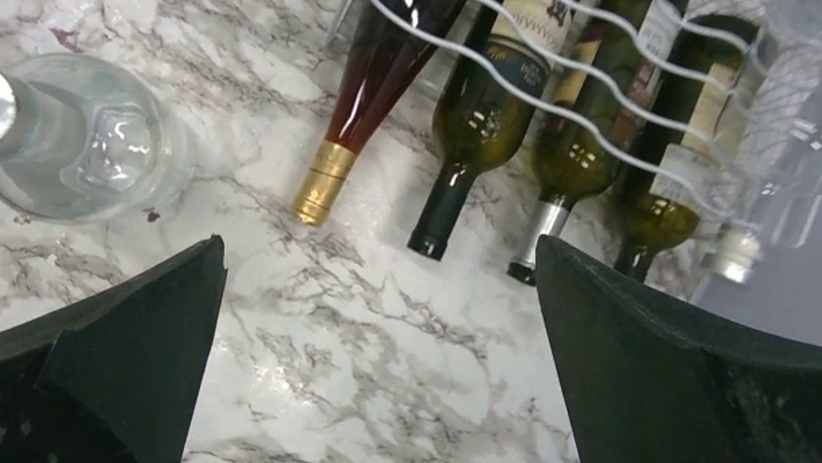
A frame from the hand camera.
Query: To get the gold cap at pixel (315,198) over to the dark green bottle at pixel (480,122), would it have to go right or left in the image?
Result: right
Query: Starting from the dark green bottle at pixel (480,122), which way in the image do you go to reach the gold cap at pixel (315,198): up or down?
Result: down
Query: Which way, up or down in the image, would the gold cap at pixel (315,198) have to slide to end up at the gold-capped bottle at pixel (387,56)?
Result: up
